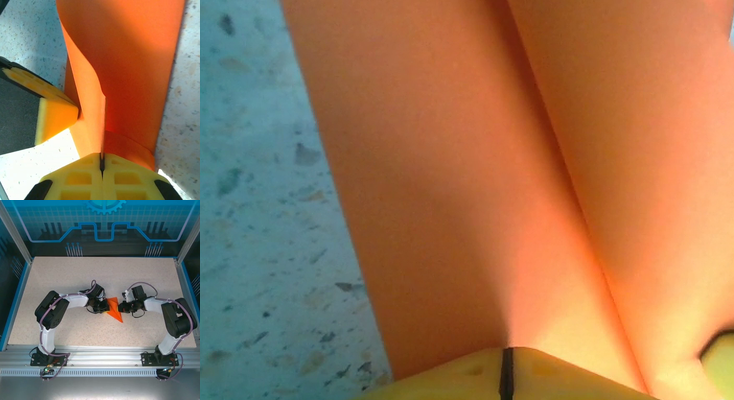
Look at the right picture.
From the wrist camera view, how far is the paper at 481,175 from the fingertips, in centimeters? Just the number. 4.7
